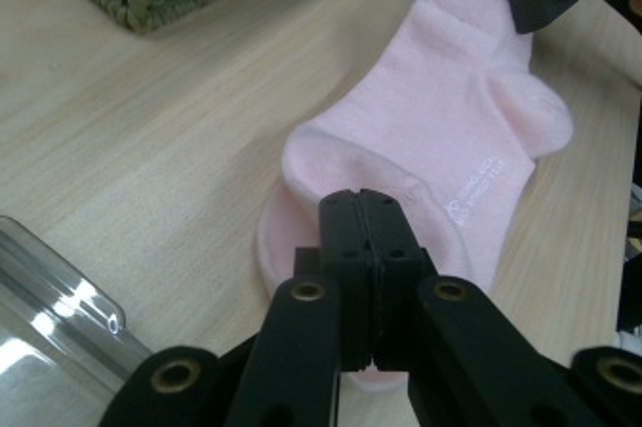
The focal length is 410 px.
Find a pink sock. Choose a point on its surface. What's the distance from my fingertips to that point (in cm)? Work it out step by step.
Where the fingertips would meet: at (352, 225), depth ≈ 11.4 cm
Pink sock: at (444, 113), depth ≈ 17.2 cm
Ahead = object depth − fingertip depth = 17.2 − 11.4 = 5.8 cm
Right of the fingertips ≈ 4.4 cm
Down from the fingertips ≈ -4.3 cm
Total distance = √(ahead² + right² + down²) = √(5.8² + 4.4² + (-4.3)²) = 8.5 cm
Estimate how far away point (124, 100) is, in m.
0.139
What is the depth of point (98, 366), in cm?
10.1
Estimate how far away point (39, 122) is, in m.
0.124
